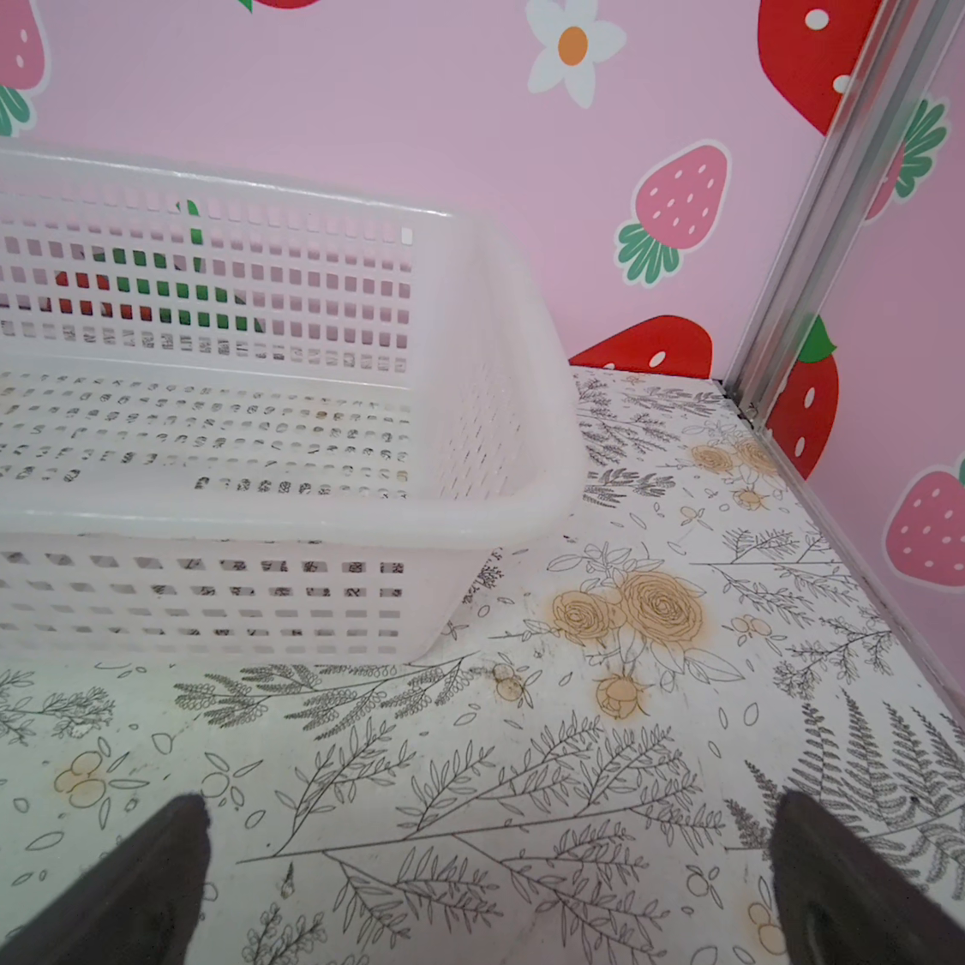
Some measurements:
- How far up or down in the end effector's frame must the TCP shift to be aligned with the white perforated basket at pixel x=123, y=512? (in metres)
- Move 0.029 m up.
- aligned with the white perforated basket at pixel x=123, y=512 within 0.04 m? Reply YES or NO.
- NO
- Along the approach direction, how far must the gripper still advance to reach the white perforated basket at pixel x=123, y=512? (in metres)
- Close to 0.050 m.
